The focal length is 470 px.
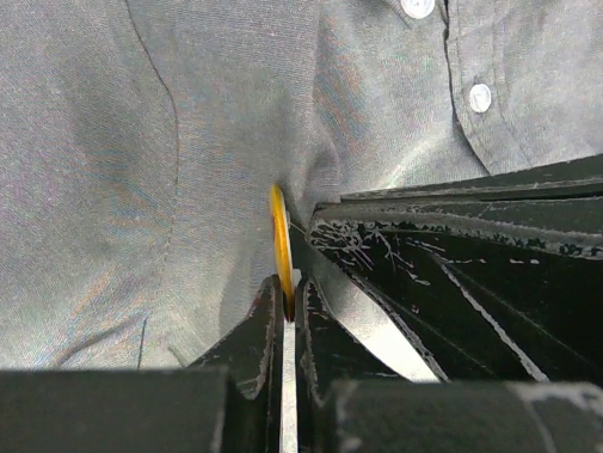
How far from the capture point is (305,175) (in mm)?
142

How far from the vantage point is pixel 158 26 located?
145mm

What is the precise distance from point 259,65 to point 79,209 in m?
0.078

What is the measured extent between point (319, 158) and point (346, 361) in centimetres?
7.5

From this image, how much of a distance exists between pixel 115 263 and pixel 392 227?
106mm

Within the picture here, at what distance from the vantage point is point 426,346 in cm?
11.8

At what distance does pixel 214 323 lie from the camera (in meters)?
0.185

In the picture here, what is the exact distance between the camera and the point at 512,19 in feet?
0.641

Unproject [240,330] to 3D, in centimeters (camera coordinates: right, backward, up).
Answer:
(-1.3, -10.1, -2.2)

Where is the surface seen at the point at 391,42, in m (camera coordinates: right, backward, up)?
(0.034, -0.179, 0.070)

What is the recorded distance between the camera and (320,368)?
0.080 m

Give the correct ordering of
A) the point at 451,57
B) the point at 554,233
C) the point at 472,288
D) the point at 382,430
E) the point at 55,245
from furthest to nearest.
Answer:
the point at 451,57 > the point at 55,245 > the point at 472,288 > the point at 554,233 > the point at 382,430

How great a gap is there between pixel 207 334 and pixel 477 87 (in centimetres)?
15.3

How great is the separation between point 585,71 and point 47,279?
247 mm

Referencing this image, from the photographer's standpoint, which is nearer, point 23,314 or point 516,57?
point 23,314

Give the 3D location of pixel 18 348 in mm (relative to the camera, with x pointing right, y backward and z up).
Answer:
(-101, -164, -43)

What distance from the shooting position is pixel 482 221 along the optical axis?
0.091 meters

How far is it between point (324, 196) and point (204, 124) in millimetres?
46

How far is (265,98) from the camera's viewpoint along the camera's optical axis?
0.136 m

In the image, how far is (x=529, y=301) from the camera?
92mm

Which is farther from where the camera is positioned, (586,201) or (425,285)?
(425,285)

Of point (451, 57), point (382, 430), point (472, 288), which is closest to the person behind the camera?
point (382, 430)

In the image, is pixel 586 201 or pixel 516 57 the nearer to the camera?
pixel 586 201
